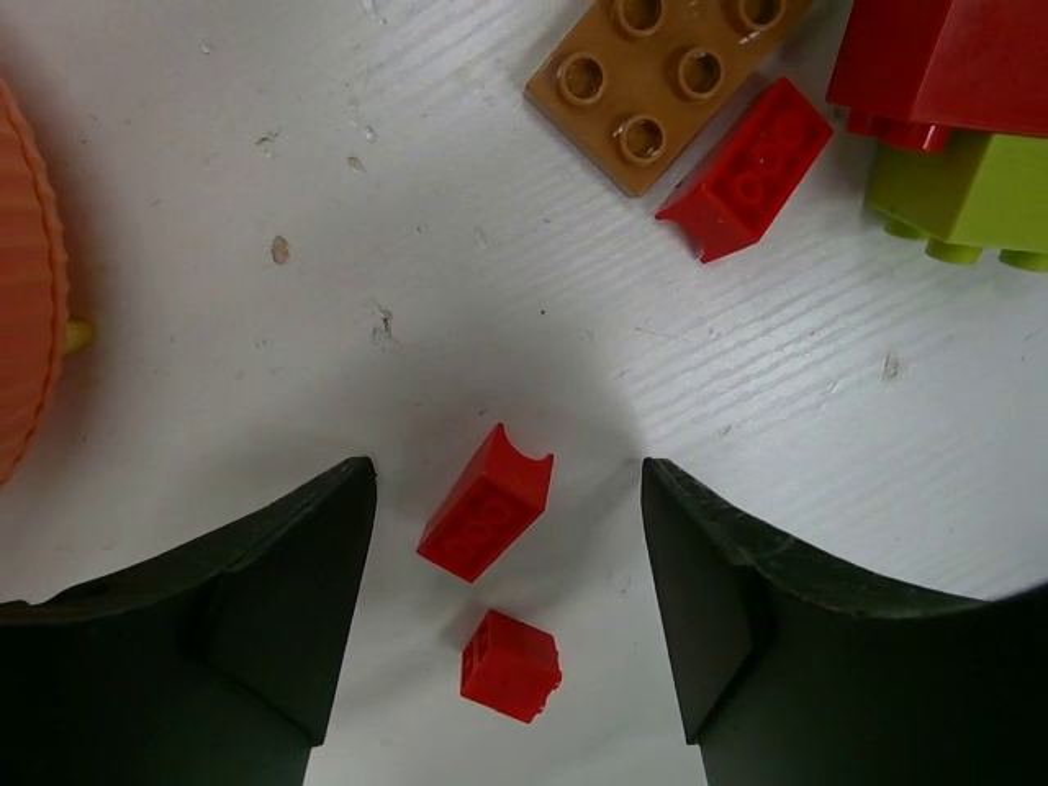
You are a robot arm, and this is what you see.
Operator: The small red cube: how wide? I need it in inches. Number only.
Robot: 1.0
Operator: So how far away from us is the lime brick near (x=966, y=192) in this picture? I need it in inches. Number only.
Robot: 4.4
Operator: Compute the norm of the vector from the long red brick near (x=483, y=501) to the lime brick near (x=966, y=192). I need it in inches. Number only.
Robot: 4.3
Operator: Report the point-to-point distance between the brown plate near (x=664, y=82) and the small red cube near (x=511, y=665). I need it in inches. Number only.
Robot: 5.2
